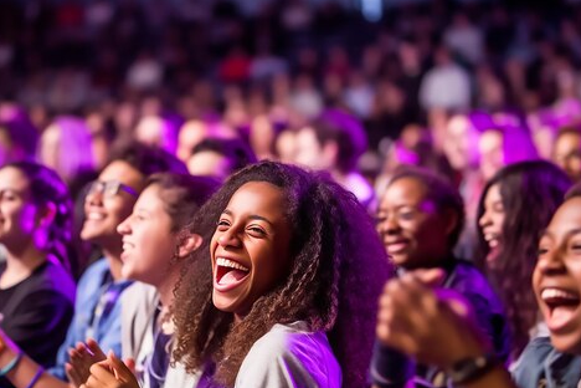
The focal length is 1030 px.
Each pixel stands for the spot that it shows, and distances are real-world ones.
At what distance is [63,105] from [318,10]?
3.67 meters

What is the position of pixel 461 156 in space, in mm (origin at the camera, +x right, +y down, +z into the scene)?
(1145, -254, 6937)

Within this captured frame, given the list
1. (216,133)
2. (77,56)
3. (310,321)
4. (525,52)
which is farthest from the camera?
(77,56)

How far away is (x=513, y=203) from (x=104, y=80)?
10.5 metres

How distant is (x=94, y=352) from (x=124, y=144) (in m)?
2.04

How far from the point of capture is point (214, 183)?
3361 millimetres

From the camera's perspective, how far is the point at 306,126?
6.42 metres

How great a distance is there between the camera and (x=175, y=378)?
2.57 metres

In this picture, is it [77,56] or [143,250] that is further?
[77,56]

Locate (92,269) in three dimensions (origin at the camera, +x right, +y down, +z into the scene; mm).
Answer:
(-747, 283, 3907)

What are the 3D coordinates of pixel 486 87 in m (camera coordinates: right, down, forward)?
(1.94, -1.05, 10.29)

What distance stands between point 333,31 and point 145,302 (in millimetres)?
11057

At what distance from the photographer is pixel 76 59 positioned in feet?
46.5

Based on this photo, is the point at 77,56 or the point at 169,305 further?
the point at 77,56

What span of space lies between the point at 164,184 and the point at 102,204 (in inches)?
21.3

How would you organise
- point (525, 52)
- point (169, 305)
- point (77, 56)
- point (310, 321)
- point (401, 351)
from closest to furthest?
point (401, 351)
point (310, 321)
point (169, 305)
point (525, 52)
point (77, 56)

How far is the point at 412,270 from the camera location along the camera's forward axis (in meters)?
3.58

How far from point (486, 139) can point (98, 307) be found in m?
2.79

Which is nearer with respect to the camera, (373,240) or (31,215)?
(373,240)

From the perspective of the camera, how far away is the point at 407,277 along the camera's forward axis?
166cm

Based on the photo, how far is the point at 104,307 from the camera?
11.5ft

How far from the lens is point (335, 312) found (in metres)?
2.42

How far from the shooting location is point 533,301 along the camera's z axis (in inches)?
129
